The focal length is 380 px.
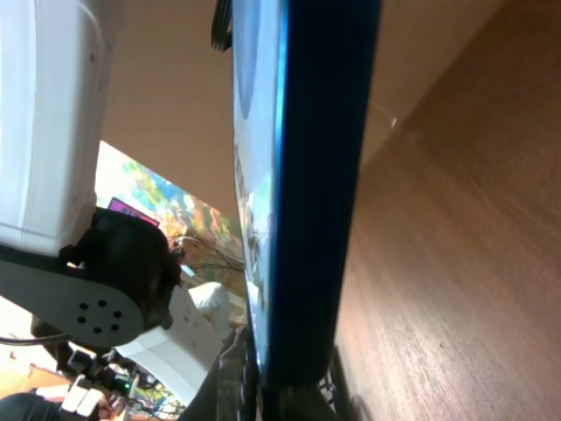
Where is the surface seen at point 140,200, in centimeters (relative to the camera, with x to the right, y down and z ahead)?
(-91.0, -6.5, 243.6)

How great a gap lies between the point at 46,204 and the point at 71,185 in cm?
2.1

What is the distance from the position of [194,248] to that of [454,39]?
2199 millimetres

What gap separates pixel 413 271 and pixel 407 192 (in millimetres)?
166

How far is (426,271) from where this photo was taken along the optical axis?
535mm

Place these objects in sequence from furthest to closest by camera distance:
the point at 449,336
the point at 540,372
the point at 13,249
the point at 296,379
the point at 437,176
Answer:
the point at 437,176
the point at 449,336
the point at 540,372
the point at 13,249
the point at 296,379

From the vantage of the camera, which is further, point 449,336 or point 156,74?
point 156,74

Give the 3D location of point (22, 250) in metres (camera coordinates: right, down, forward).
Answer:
(-0.176, 0.028, 0.251)

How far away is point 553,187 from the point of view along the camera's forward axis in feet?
1.430

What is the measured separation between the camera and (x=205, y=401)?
5.9 cm

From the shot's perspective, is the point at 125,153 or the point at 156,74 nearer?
the point at 156,74

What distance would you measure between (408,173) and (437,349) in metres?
0.332

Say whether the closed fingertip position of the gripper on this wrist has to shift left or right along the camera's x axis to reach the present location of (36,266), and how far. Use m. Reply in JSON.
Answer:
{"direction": "left", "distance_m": 0.160}

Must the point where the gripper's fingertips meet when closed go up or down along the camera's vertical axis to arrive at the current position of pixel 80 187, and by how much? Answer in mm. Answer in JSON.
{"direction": "up", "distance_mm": 50}

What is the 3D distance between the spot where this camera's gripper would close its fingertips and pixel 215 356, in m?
0.289

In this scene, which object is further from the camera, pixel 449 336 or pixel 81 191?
pixel 449 336

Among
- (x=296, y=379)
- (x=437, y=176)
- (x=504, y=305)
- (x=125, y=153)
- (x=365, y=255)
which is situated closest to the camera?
(x=296, y=379)

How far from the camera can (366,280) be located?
637 millimetres

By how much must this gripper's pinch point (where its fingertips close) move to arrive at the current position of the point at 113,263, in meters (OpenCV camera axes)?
(-0.119, 0.004, 0.179)

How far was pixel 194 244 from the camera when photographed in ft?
8.588

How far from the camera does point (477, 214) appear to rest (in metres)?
0.508

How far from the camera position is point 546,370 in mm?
350

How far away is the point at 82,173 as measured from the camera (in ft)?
0.815

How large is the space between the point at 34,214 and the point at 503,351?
0.438 metres

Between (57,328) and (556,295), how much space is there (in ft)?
1.465

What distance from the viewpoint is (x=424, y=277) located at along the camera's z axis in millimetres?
529

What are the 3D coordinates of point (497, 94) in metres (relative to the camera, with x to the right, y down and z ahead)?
(0.335, -0.180, 0.594)
